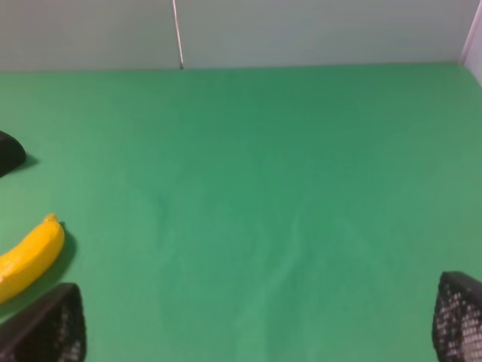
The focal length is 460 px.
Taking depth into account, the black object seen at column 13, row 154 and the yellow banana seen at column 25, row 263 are 175 mm apart.
